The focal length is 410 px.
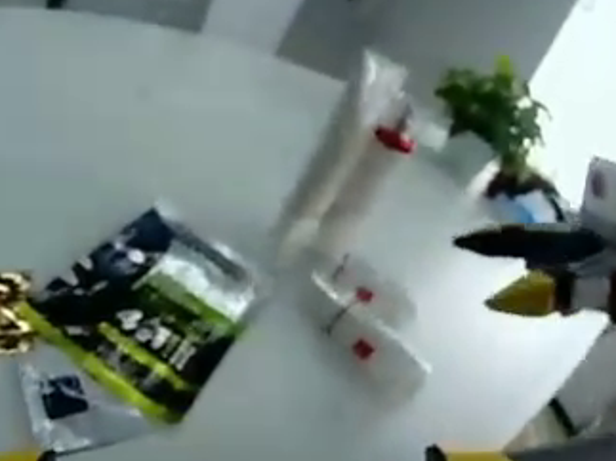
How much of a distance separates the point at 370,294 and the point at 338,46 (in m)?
3.18

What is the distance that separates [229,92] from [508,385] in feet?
1.99

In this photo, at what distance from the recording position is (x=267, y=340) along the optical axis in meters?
0.27

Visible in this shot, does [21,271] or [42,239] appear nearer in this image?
[21,271]

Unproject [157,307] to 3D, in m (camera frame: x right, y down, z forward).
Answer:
(-0.094, 0.048, 0.237)

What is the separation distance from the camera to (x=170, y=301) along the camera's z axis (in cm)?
24.6

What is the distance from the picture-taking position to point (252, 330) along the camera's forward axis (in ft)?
0.87

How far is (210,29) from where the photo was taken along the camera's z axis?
2534 millimetres

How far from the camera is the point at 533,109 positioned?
0.98 m

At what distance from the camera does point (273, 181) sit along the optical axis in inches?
18.22

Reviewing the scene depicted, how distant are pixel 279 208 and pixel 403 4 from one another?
2923mm

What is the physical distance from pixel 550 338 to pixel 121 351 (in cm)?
62.3

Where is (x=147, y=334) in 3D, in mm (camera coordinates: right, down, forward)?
(-93, 60, 218)

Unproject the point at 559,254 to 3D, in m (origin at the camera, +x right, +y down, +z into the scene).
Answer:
(0.217, 0.012, 0.297)

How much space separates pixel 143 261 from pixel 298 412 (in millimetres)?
145

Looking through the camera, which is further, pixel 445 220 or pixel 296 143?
pixel 445 220

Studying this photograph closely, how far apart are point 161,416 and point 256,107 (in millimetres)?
573

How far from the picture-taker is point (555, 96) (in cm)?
203.5

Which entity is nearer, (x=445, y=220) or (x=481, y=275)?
(x=481, y=275)

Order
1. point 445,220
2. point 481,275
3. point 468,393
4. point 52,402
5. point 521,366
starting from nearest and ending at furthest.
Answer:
point 52,402, point 468,393, point 521,366, point 481,275, point 445,220

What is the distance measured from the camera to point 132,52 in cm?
65.4

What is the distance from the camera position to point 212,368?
223 mm

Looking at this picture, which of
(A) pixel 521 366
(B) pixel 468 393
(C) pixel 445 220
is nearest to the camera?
(B) pixel 468 393
